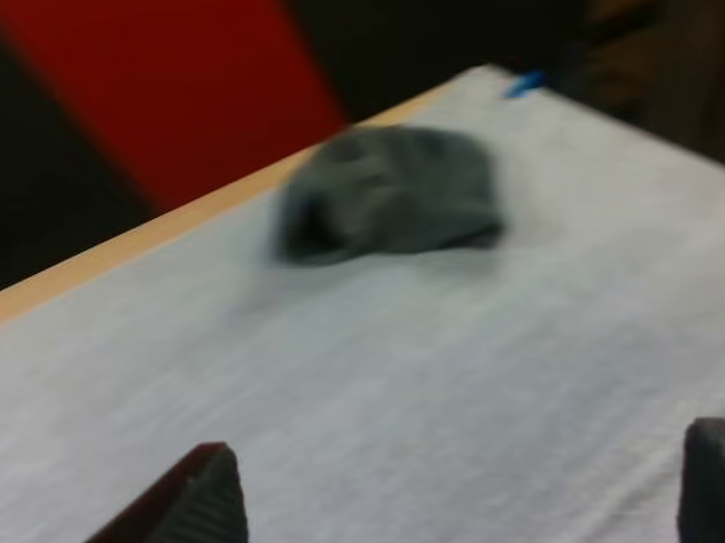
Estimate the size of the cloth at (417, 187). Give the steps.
Physical size ≈ 17.5 cm
Edge pixels: (282, 202), (492, 180)
Size in pixels = sqrt((492 - 282)^2 + (202 - 180)^2) = 211 px
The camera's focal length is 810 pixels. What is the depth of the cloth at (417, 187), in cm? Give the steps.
Distance = focal length * physical size / size in pixels = 810 * 17.5 / 211 = 67.2 cm
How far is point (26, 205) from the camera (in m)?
0.880
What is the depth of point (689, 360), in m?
0.527
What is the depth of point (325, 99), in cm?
104.8
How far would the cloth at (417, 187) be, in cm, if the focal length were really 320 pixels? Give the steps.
Distance = focal length * physical size / size in pixels = 320 * 17.5 / 211 = 26.5 cm
